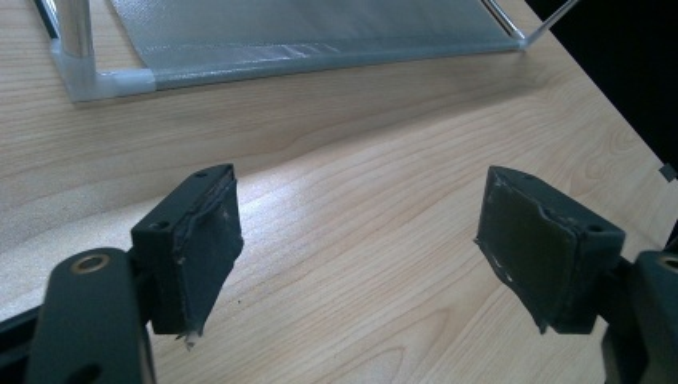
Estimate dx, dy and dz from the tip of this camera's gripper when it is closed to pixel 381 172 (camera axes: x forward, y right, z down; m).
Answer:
(0.115, 0.022, -0.008)

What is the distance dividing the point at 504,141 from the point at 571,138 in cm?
13.4

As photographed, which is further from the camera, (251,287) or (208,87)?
(208,87)

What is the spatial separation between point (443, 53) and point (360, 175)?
18.7cm

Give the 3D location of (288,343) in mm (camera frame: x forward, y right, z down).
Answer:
(149, -22, 65)

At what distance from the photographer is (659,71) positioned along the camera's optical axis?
510 millimetres

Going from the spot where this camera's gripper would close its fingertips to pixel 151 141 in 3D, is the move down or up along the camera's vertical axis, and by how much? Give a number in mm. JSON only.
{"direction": "up", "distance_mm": 19}

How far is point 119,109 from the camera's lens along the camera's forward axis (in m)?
0.163

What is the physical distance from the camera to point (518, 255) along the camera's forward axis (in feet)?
0.289

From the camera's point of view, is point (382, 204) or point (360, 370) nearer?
point (360, 370)

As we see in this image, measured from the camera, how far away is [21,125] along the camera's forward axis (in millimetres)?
141

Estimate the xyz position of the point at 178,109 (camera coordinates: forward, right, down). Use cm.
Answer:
(17.7, -8.3, -4.2)

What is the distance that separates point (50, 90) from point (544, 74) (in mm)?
495

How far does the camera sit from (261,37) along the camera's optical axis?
0.742 feet

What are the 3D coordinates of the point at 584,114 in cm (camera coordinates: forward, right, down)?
(44.0, 31.3, -10.0)

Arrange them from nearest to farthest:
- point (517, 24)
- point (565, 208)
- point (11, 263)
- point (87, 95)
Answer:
point (565, 208) → point (11, 263) → point (87, 95) → point (517, 24)

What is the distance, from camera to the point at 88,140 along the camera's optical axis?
15.1 cm

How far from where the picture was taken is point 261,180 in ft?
0.593

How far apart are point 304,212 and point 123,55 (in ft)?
0.403

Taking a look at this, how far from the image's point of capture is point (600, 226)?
2.77 inches

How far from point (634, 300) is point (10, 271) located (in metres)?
0.177

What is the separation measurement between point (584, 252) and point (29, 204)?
178 millimetres

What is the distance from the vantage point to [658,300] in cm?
5.7

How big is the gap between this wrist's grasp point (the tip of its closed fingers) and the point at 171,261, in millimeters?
57

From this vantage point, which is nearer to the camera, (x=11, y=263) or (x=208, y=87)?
(x=11, y=263)

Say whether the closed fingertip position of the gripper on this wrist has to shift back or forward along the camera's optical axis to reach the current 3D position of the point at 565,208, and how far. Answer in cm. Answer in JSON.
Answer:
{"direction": "back", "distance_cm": 2.9}

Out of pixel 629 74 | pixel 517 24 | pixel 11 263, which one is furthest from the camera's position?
pixel 629 74
